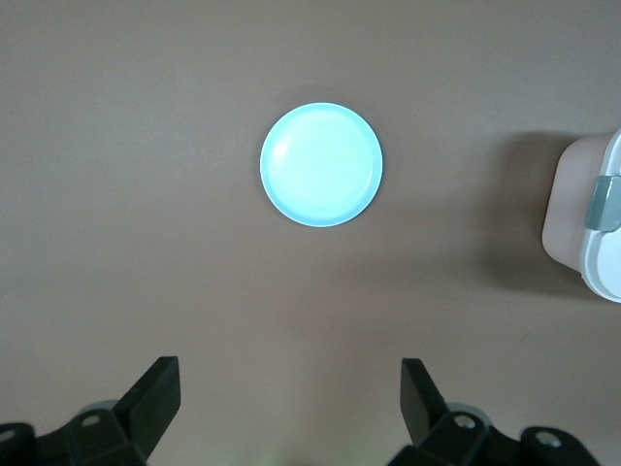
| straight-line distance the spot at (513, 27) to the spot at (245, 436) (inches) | 31.4 |
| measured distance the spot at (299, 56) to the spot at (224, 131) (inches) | 6.3 |
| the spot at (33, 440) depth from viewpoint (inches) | 4.0 |
